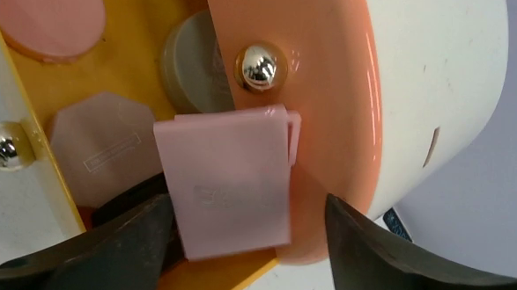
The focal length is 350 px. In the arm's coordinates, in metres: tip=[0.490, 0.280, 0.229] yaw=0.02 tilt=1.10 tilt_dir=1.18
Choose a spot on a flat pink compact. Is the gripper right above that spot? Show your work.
Flat pink compact: pixel (226, 177)
Spot straight below the gripper: (247, 202)
Gap right in the picture ≈ -0.013 m
Gap up in the picture ≈ 0.011 m
Picture right, in the arm's axes = (cos(yaw), sin(yaw)) = (cos(0.02), sin(0.02)) = (1.000, 0.020)
Picture up, in the arm's axes = (-sin(yaw), cos(yaw)) = (-0.020, 1.000)
Move = gap right × picture right + gap up × picture up = -0.013 × (1.000, 0.020) + 0.011 × (-0.020, 1.000) = (-0.013, 0.011) m
Target = tip + move = (0.490, 0.280) + (-0.013, 0.011) = (0.477, 0.291) m
Distance to move = √((-0.013)² + 0.011²) = 0.017 m
Lined up (within 0.02 m)? 0.017 < 0.02, so yes
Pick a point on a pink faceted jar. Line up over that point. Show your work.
Pink faceted jar: pixel (99, 146)
Spot straight below the gripper: (247, 202)
Gap right in the picture ≈ -0.043 m
Gap up in the picture ≈ 0.028 m
Picture right, in the arm's axes = (cos(yaw), sin(yaw)) = (cos(0.02), sin(0.02)) = (1.000, 0.020)
Picture up, in the arm's axes = (-sin(yaw), cos(yaw)) = (-0.020, 1.000)
Move = gap right × picture right + gap up × picture up = -0.043 × (1.000, 0.020) + 0.028 × (-0.020, 1.000) = (-0.044, 0.027) m
Target = tip + move = (0.490, 0.280) + (-0.044, 0.027) = (0.446, 0.307) m
Distance to move = √((-0.044)² + 0.027²) = 0.052 m
Already lined up (within 0.02 m)? 0.052 ≥ 0.02, so no
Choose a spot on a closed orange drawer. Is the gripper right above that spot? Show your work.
Closed orange drawer: pixel (270, 18)
Spot straight below the gripper: (247, 202)
Gap right in the picture ≈ 0.004 m
Gap up in the picture ≈ 0.079 m
Picture right, in the arm's axes = (cos(yaw), sin(yaw)) = (cos(0.02), sin(0.02)) = (1.000, 0.020)
Picture up, in the arm's axes = (-sin(yaw), cos(yaw)) = (-0.020, 1.000)
Move = gap right × picture right + gap up × picture up = 0.004 × (1.000, 0.020) + 0.079 × (-0.020, 1.000) = (0.002, 0.079) m
Target = tip + move = (0.490, 0.280) + (0.002, 0.079) = (0.492, 0.359) m
Distance to move = √(0.002² + 0.079²) = 0.079 m
Lined up (within 0.02 m)? 0.079 ≥ 0.02, so no
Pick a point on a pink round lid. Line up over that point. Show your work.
Pink round lid: pixel (41, 3)
Spot straight below the gripper: (247, 202)
Gap right in the picture ≈ -0.073 m
Gap up in the picture ≈ 0.096 m
Picture right, in the arm's axes = (cos(yaw), sin(yaw)) = (cos(0.02), sin(0.02)) = (1.000, 0.020)
Picture up, in the arm's axes = (-sin(yaw), cos(yaw)) = (-0.020, 1.000)
Move = gap right × picture right + gap up × picture up = -0.073 × (1.000, 0.020) + 0.096 × (-0.020, 1.000) = (-0.075, 0.095) m
Target = tip + move = (0.490, 0.280) + (-0.075, 0.095) = (0.415, 0.375) m
Distance to move = √((-0.075)² + 0.095²) = 0.121 m
Already lined up (within 0.02 m)? 0.121 ≥ 0.02, so no
